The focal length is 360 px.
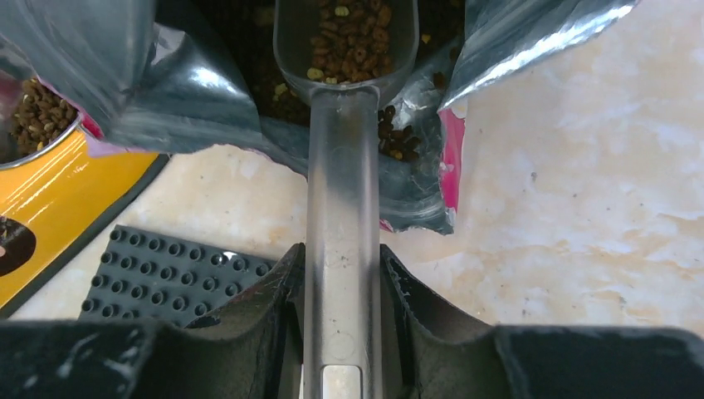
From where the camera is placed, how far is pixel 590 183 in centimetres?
21.7

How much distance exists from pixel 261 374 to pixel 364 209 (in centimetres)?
7.0

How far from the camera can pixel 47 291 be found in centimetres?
25.8

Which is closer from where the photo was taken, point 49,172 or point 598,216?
point 598,216

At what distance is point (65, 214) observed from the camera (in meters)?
0.25

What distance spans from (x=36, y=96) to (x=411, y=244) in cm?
31.4

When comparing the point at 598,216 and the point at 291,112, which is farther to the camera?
the point at 598,216

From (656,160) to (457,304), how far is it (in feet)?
0.49

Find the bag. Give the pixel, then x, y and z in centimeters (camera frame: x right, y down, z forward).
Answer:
(390, 137), at (2.1, -3.5, 19.3)

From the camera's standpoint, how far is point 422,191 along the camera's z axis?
7.48 inches

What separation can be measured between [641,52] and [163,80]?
28.7 centimetres

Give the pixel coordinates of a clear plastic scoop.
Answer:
(342,209)

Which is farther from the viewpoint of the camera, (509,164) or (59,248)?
(59,248)

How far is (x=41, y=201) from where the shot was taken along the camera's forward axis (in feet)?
0.79

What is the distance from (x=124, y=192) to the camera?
10.39 inches

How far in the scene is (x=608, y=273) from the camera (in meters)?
0.20

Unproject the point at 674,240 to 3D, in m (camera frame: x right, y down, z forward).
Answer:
(0.183, 0.022, 0.201)

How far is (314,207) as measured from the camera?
12.0 cm

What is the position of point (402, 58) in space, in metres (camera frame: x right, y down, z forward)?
(0.018, -0.053, 0.132)
